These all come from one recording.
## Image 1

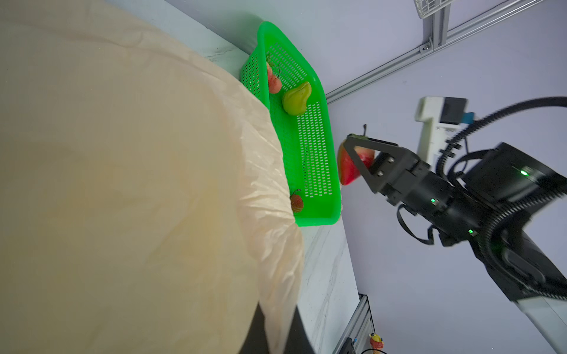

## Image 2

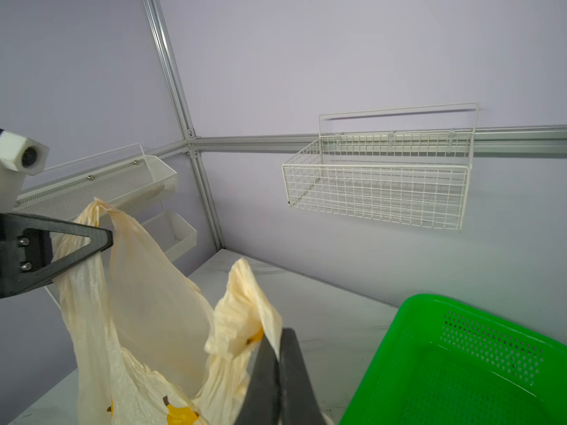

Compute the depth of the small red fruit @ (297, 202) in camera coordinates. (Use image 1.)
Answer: about 18.1 inches
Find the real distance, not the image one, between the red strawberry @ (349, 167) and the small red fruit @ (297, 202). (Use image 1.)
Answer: about 7.5 inches
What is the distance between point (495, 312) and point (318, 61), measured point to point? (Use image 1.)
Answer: about 32.5 inches
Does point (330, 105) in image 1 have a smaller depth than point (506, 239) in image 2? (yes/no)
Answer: no
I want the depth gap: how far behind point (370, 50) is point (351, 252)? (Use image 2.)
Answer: about 8.7 inches
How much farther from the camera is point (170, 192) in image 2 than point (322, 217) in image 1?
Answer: 6.3 inches
